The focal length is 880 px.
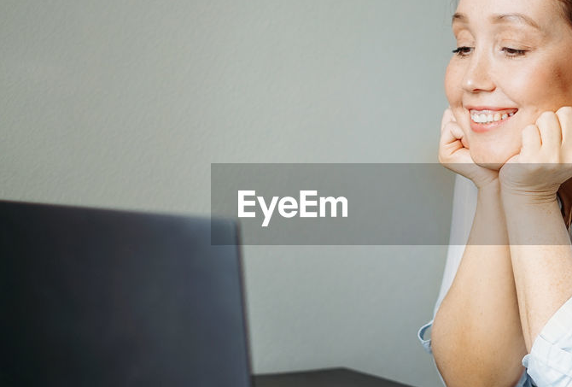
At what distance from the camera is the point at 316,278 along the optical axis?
1611 millimetres

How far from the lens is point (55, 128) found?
1.36 m

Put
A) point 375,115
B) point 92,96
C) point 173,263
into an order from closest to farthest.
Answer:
point 173,263
point 92,96
point 375,115

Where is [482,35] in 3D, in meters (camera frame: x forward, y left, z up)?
(1.17, -0.27, 0.21)

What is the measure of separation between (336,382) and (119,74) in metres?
0.60

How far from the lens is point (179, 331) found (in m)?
0.64

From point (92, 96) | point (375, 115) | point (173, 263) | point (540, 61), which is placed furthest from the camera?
point (375, 115)

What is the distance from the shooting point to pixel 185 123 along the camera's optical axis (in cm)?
147

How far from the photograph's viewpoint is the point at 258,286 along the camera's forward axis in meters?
1.56

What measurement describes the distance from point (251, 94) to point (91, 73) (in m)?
0.27

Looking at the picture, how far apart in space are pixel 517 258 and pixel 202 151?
0.60 meters

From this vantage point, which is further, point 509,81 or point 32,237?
point 509,81

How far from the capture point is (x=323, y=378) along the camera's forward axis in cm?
146

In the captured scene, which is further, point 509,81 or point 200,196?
point 200,196

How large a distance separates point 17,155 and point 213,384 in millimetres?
804

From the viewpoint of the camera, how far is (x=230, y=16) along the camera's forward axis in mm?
1495

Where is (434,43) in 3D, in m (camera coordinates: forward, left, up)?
(1.70, -0.29, 0.29)

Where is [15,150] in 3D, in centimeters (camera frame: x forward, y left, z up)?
(133, 39, 6)

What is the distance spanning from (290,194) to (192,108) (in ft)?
0.77

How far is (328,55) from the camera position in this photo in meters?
1.59

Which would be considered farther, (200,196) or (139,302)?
(200,196)

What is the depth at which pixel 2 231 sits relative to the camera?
776 millimetres

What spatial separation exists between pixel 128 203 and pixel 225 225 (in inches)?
33.4
